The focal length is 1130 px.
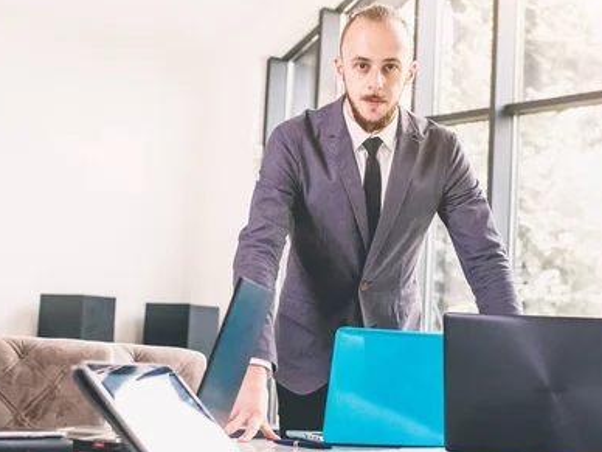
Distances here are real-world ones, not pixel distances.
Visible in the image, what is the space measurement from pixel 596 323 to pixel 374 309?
0.64m

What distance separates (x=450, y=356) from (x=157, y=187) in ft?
23.2

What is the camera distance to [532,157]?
564 cm

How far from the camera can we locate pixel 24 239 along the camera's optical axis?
314 inches

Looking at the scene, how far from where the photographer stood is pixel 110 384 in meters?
1.18

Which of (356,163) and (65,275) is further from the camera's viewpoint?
(65,275)

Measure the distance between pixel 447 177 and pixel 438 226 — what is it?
3.99m

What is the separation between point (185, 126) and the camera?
8716 mm

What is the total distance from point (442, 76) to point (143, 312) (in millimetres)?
3306

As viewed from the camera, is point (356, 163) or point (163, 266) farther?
point (163, 266)

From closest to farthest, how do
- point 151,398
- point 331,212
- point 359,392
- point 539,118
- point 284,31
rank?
point 151,398
point 359,392
point 331,212
point 539,118
point 284,31

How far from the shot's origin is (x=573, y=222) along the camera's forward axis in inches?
212

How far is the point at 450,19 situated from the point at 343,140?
4.23 m

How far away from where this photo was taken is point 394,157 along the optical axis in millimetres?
2278

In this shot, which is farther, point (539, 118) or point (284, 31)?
point (284, 31)

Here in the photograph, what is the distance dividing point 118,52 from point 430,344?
22.9 feet

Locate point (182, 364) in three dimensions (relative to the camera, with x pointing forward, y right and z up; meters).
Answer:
(2.21, -0.23, -0.27)

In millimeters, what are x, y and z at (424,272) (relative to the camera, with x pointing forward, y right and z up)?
(6188, 677, -256)

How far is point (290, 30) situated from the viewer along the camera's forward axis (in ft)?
25.2

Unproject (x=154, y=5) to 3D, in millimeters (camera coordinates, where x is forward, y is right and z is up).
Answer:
(7925, -1020, 1534)

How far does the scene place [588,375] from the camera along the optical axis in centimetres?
166

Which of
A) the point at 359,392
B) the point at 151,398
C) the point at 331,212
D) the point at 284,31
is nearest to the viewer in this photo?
the point at 151,398

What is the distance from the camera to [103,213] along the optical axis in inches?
329
